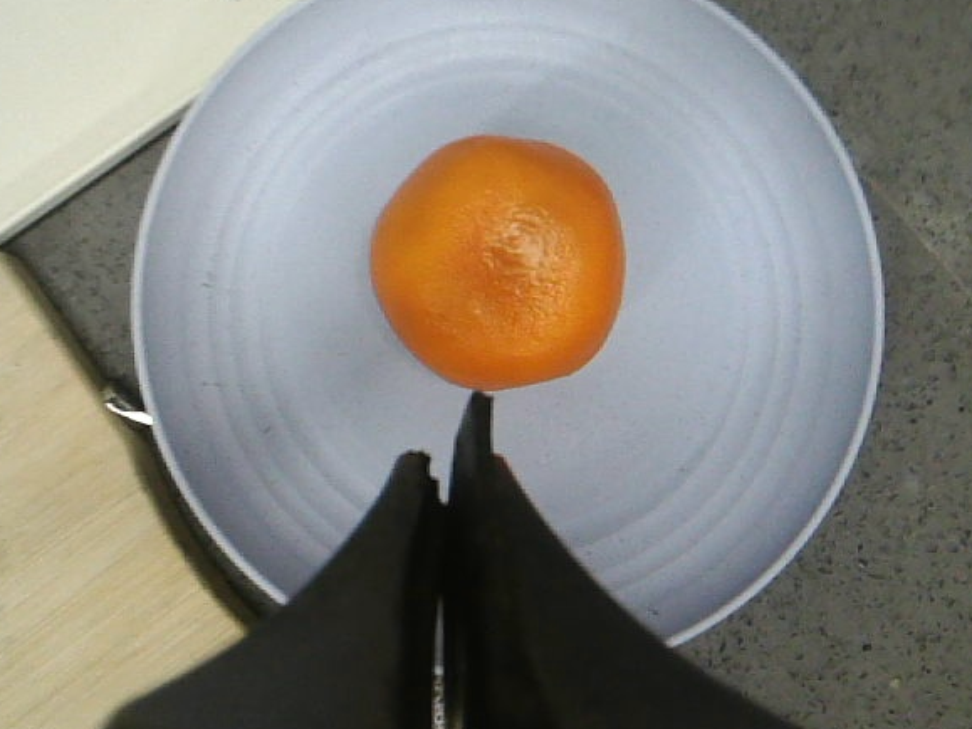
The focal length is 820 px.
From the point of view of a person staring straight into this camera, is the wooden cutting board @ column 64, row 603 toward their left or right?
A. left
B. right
B

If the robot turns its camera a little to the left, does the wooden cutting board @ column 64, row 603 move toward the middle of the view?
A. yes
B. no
A

